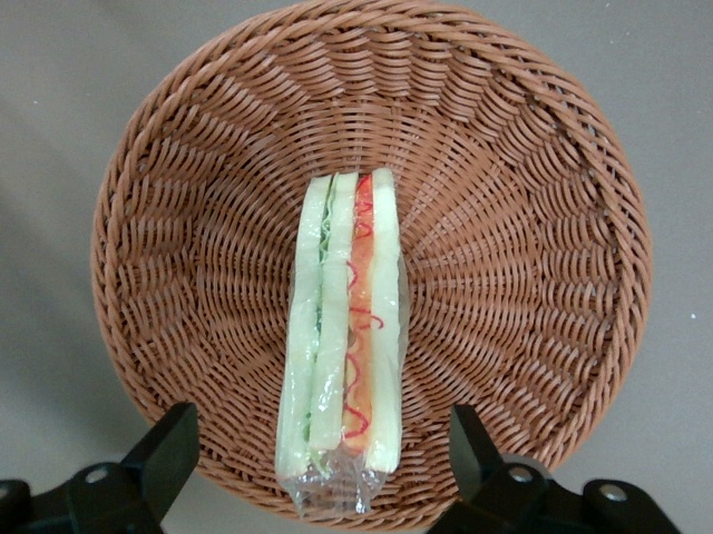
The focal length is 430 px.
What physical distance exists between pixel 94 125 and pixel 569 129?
27.2 cm

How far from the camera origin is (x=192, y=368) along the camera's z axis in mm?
275

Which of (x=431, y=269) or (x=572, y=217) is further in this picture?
(x=431, y=269)

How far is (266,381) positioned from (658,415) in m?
0.267

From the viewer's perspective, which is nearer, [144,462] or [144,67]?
[144,462]

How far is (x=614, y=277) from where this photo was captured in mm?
219

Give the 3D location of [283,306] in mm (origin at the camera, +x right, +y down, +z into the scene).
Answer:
(-48, 21, 272)

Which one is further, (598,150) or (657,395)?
(657,395)

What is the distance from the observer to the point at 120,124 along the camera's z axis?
0.870 feet

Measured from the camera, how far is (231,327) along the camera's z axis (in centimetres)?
28.1

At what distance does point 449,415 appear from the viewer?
0.934 ft

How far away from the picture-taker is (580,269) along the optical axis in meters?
0.235

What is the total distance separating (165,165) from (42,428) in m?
0.243

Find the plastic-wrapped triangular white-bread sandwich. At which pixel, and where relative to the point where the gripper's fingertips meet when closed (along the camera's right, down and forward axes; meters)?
(340, 335), offset (0.004, -0.025, 0.024)

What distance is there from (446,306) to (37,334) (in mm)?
287

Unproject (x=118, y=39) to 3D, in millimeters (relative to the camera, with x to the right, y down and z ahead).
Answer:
(-142, -138, 253)

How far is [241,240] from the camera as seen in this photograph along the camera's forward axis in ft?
0.871

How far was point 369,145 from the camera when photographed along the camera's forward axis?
24.4 centimetres
